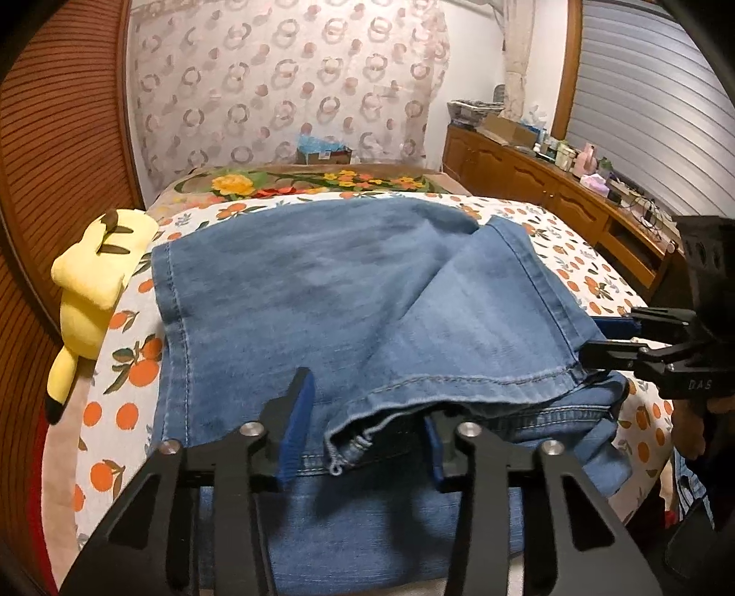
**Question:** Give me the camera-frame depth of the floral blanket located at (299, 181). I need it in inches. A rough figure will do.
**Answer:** Maybe 43 in.

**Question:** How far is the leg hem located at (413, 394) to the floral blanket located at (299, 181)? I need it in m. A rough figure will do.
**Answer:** Looks like 1.17 m.

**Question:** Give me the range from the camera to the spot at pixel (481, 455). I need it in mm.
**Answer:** Looks like 63 mm.

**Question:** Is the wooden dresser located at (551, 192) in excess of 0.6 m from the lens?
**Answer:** Yes.

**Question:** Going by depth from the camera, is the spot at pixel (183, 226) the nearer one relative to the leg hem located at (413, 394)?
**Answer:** No.

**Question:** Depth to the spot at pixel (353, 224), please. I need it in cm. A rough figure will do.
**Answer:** Approximately 19 cm.

